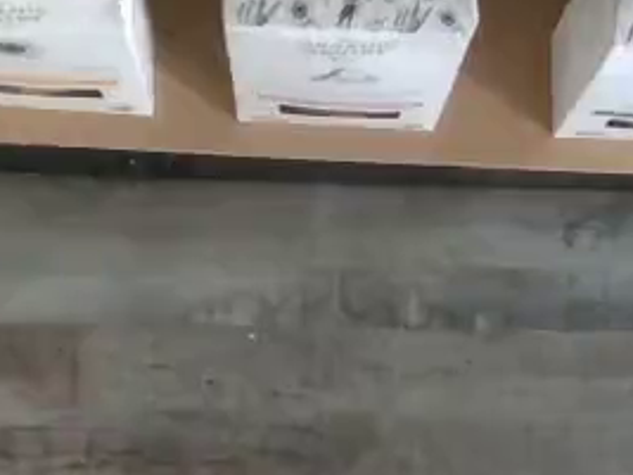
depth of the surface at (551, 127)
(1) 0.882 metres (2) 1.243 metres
1
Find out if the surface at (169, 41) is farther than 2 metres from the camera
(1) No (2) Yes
1
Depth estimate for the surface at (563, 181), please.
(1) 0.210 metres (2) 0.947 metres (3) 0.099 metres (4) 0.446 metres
2
